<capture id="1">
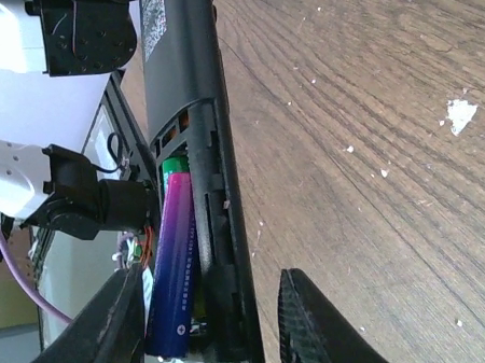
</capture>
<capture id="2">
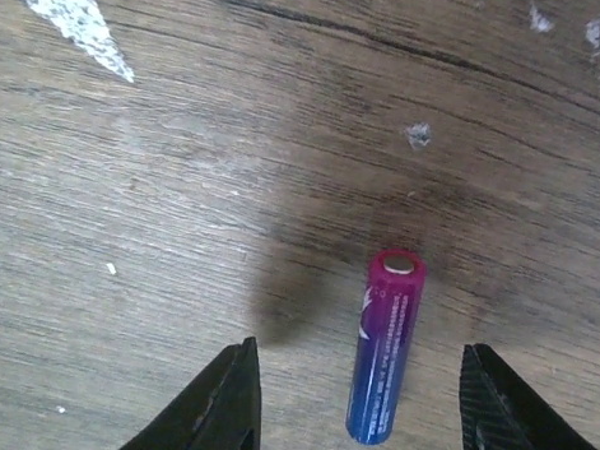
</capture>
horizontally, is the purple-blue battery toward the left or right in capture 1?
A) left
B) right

A)

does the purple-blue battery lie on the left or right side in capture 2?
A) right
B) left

A)

